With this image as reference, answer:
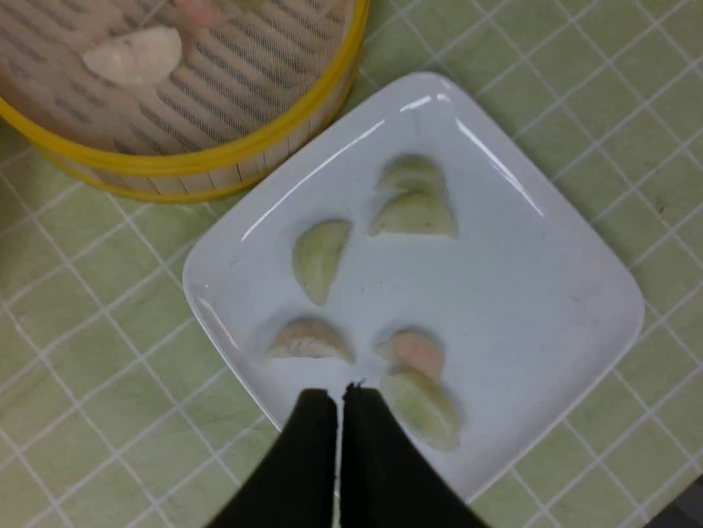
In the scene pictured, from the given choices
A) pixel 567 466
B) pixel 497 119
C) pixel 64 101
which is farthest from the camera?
pixel 497 119

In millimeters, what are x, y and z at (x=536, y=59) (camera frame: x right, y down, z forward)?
(130, -145, 476)

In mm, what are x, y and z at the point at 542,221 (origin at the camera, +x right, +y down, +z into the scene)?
(129, -28, 451)

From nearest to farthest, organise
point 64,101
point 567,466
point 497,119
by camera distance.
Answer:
point 64,101, point 567,466, point 497,119

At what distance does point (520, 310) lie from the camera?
44.2 cm

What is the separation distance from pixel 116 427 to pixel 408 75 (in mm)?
293

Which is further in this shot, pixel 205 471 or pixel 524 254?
pixel 524 254

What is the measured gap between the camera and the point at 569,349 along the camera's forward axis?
1.440 ft

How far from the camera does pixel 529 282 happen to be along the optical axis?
1.461ft

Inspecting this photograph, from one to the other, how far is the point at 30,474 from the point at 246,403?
0.453 feet

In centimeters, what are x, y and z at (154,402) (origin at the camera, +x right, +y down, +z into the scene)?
(-12.4, 8.8, 41.4)

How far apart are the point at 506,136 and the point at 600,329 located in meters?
0.140

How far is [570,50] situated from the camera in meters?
0.480

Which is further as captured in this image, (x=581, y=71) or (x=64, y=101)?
(x=581, y=71)

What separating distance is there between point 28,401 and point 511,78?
38.7 cm

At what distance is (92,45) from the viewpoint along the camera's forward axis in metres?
0.410

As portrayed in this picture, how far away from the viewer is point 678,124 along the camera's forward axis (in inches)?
18.82

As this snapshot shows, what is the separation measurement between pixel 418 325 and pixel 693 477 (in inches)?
7.99

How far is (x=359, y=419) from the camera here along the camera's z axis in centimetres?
10.1

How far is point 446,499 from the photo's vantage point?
3.16 inches

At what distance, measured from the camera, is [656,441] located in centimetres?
43.9

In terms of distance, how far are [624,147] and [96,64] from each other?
1.165 ft

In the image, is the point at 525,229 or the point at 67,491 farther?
the point at 525,229
